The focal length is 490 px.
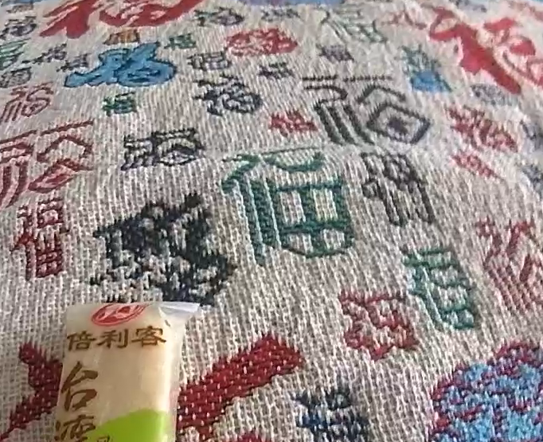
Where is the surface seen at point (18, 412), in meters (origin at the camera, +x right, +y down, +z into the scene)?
(-0.073, 0.055, 0.122)

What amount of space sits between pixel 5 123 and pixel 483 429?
249 mm

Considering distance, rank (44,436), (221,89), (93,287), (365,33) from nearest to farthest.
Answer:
1. (44,436)
2. (93,287)
3. (221,89)
4. (365,33)

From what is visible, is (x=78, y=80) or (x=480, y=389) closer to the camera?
(x=480, y=389)

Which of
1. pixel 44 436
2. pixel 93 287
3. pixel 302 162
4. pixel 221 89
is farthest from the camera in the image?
pixel 221 89

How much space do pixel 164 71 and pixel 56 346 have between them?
165 mm

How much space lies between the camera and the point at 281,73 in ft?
0.808

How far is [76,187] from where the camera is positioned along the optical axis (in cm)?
17.6

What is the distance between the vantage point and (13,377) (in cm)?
13.0

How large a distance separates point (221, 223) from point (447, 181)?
0.090 metres

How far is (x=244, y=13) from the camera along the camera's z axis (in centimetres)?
30.7

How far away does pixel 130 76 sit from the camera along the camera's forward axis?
250 mm

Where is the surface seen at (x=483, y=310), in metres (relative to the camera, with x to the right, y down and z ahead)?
(0.073, 0.025, 0.153)

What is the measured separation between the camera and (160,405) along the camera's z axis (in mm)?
112

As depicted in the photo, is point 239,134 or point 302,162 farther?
point 239,134

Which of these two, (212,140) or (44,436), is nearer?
(44,436)

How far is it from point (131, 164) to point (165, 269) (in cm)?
6.0

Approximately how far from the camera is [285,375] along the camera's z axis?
0.438 ft

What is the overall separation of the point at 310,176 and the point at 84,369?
0.344 ft

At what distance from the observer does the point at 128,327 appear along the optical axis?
4.91 inches

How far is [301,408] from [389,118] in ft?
0.480

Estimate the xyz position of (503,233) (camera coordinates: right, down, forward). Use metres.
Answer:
(0.091, 0.000, 0.177)

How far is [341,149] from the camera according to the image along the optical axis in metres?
0.196
